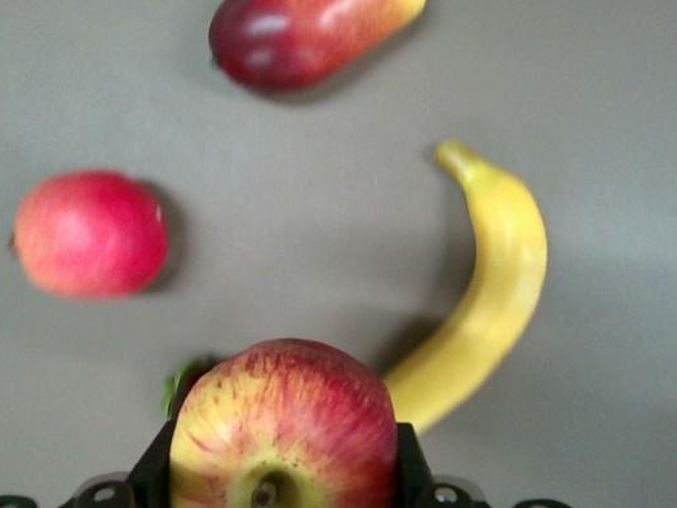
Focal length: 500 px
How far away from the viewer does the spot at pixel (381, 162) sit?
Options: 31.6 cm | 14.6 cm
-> 31.6 cm
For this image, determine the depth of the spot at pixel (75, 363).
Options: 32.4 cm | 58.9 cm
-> 32.4 cm
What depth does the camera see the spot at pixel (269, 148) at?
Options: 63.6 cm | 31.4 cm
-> 31.4 cm
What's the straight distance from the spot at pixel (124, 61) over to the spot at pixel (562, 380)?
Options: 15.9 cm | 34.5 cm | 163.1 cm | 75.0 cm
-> 34.5 cm
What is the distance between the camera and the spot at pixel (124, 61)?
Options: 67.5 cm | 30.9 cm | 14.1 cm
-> 30.9 cm
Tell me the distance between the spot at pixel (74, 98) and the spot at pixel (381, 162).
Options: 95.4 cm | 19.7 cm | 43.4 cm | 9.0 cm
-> 19.7 cm
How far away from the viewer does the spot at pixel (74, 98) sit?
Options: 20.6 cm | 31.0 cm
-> 31.0 cm
